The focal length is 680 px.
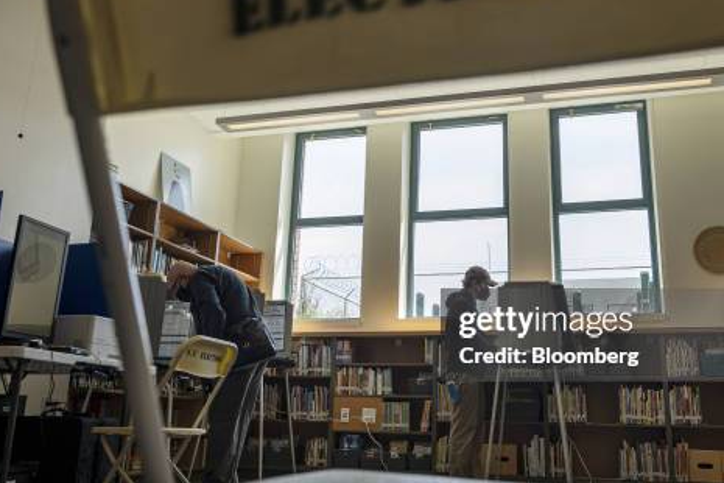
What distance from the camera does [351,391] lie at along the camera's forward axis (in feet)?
22.8

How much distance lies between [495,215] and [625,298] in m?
1.59

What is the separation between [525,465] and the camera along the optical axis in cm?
632

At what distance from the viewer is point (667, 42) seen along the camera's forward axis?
1.45ft

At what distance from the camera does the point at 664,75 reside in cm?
656

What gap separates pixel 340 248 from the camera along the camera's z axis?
7876 millimetres

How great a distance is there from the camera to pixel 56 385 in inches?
195

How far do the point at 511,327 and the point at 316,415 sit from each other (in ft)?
8.51

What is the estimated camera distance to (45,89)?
16.5 feet

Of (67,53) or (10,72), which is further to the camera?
(10,72)

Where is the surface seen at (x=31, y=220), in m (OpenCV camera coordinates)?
(-1.88, -0.12, 3.85)

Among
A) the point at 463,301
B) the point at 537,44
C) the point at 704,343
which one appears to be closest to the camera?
the point at 537,44

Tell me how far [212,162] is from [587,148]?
4.21m

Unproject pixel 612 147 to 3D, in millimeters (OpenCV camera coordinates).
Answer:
(2757, -1038, 7496)

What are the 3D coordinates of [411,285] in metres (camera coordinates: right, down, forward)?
(0.55, 0.49, 7.56)

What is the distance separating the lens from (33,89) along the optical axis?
16.2ft

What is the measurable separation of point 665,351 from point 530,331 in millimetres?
1863

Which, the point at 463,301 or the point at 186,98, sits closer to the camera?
the point at 186,98

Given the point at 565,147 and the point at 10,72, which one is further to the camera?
the point at 565,147

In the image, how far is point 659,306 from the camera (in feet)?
22.1

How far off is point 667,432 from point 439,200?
130 inches

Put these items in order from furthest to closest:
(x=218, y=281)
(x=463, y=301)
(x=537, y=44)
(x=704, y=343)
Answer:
(x=704, y=343) → (x=463, y=301) → (x=218, y=281) → (x=537, y=44)

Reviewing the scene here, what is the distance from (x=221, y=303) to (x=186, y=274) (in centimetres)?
56
